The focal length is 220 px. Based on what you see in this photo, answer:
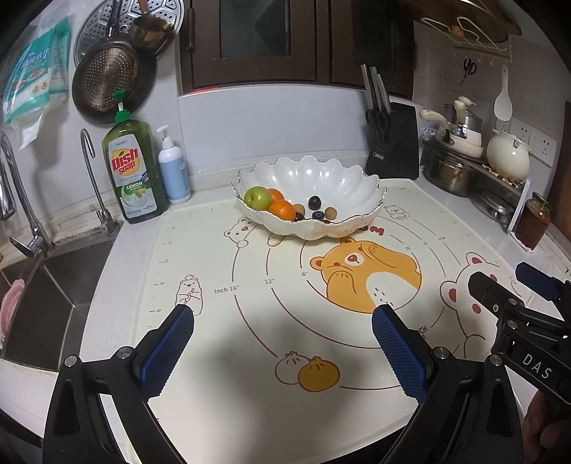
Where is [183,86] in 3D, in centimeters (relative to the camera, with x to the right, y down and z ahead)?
(-25.9, -37.8, 44.0)

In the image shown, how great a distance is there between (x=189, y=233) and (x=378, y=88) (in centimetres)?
54.2

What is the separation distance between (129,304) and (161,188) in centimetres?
27.6

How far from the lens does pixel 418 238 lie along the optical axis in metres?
0.372

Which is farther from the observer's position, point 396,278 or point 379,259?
point 379,259

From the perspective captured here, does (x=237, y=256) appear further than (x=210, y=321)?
Yes

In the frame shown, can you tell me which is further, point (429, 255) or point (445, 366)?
point (429, 255)

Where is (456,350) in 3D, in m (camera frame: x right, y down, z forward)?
(0.214, 0.143, 0.187)

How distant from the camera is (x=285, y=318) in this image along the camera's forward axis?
248mm

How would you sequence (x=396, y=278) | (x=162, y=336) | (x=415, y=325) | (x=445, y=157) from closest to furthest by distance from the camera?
1. (x=162, y=336)
2. (x=415, y=325)
3. (x=396, y=278)
4. (x=445, y=157)

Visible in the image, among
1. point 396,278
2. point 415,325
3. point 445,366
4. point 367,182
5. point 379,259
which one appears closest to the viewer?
point 445,366

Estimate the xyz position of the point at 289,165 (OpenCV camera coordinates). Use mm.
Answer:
(10, -156, 507)

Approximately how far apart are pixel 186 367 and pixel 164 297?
0.112 metres

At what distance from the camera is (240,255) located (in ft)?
1.120

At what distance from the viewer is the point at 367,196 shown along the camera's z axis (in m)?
0.422

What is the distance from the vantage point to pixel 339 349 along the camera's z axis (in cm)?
21.4

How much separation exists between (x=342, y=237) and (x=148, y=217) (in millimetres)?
410

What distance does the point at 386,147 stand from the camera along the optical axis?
21.04 inches

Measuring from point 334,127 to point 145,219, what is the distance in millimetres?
541

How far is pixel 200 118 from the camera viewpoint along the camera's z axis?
45.4 centimetres

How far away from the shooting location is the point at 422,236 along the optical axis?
1.235ft

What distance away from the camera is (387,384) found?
0.173 meters

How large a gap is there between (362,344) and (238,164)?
49.5 cm
